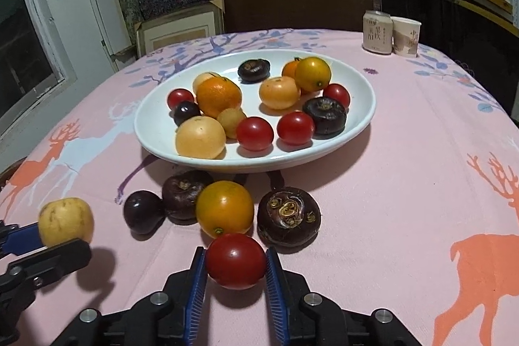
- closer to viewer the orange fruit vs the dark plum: The orange fruit
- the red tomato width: 3 centimeters
